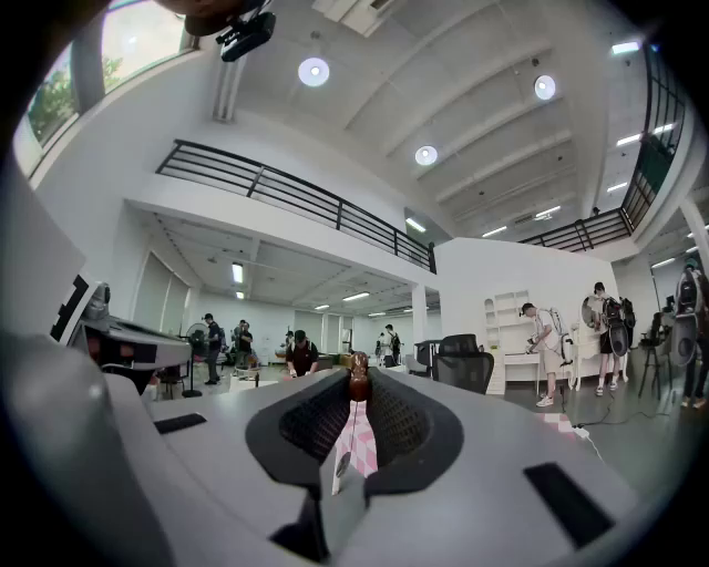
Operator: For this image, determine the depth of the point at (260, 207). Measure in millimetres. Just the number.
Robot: 2013
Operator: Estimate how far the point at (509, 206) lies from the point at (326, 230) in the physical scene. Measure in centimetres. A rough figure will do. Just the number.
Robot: 797
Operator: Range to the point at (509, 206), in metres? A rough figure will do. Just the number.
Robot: 5.44
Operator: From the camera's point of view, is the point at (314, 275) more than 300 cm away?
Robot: Yes.
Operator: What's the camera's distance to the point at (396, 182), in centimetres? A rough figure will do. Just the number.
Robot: 454
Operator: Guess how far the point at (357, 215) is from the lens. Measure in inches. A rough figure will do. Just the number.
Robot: 133
